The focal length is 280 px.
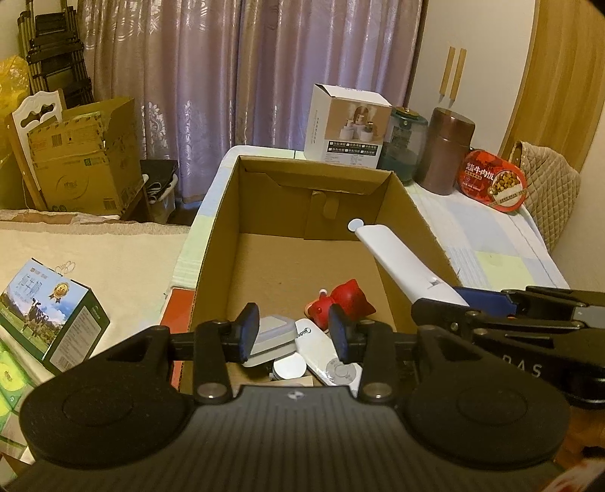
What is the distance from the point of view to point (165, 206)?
141.5 cm

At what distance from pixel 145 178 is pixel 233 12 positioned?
2.996ft

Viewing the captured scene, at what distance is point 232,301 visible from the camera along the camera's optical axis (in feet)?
1.089

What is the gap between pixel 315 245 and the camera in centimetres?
42.7

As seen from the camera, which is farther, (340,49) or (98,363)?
(340,49)

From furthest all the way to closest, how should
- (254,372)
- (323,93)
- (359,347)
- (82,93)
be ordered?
1. (82,93)
2. (323,93)
3. (254,372)
4. (359,347)

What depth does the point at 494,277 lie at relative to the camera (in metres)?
0.418

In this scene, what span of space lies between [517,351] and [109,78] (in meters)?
1.866

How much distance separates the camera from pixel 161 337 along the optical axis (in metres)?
0.085

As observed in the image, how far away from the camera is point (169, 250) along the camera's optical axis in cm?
75.8

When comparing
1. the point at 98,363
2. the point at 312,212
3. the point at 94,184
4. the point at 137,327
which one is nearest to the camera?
the point at 98,363

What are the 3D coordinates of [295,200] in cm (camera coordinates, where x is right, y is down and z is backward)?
(-0.1, -5.5, -39.0)

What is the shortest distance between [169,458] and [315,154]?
592 mm

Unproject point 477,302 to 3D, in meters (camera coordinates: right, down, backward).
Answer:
(0.130, 0.045, -0.169)

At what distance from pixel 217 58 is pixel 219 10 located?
0.274 m

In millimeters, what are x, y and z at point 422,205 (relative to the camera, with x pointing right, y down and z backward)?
(274, -75, -567)

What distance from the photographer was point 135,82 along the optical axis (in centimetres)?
119.8

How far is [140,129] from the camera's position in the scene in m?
1.389

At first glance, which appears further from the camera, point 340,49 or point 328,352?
point 340,49

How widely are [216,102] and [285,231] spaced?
124.1 centimetres

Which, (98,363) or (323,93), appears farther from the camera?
(323,93)

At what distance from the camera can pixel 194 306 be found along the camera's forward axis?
17.4 centimetres

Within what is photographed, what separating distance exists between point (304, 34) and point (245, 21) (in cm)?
30.4
